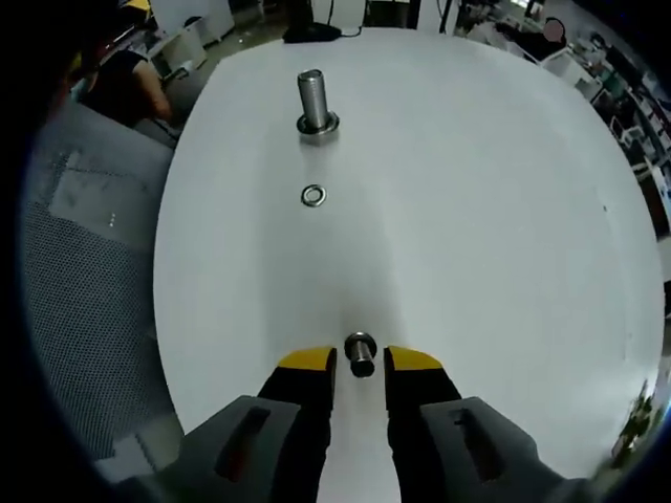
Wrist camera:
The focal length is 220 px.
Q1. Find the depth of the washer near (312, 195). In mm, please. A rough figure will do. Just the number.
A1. 167

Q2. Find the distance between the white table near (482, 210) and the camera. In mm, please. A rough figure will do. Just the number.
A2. 163

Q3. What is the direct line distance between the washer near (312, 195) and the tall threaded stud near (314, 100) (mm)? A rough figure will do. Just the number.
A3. 76

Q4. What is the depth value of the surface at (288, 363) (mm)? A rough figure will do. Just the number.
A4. 87

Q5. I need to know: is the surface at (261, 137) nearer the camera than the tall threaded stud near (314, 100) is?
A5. No.

